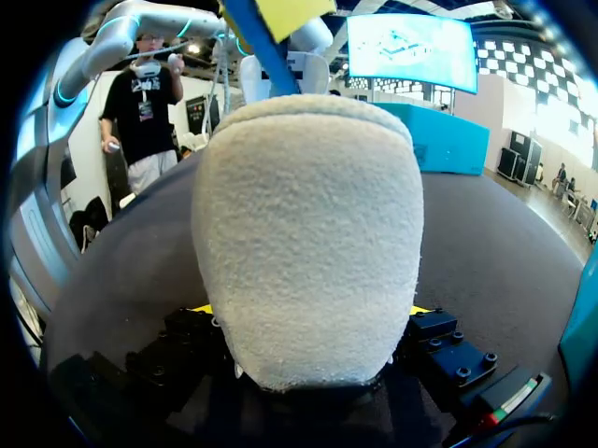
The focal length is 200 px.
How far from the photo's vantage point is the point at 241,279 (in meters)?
0.05

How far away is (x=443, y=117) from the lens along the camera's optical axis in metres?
0.29

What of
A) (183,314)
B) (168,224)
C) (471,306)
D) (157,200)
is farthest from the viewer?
(157,200)

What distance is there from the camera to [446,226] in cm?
20.3

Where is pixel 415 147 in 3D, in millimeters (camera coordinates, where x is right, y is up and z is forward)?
(207, 165, 331)

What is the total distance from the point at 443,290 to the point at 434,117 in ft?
1.15

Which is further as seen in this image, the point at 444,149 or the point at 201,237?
the point at 444,149

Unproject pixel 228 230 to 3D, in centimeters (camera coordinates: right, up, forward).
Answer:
(-2.0, 0.0, 4.5)

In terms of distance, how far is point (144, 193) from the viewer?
1.171ft

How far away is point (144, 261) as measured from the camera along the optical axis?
166 mm

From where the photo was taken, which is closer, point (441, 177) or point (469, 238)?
point (469, 238)

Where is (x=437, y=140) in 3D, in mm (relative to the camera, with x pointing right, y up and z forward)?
(266, 188, 323)

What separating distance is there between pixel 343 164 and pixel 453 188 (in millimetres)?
379

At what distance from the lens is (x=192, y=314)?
7.0 centimetres

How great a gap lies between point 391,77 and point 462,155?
1267 mm

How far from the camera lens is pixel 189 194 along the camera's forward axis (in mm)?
312

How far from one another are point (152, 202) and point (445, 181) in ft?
1.98

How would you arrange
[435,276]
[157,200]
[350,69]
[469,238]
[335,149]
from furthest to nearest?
[350,69] > [157,200] > [469,238] > [435,276] > [335,149]

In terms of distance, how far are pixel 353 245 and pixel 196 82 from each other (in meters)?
6.03

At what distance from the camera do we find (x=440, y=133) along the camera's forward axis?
1.027ft

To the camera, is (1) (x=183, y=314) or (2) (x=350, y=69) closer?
(1) (x=183, y=314)

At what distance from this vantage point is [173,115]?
9.946ft
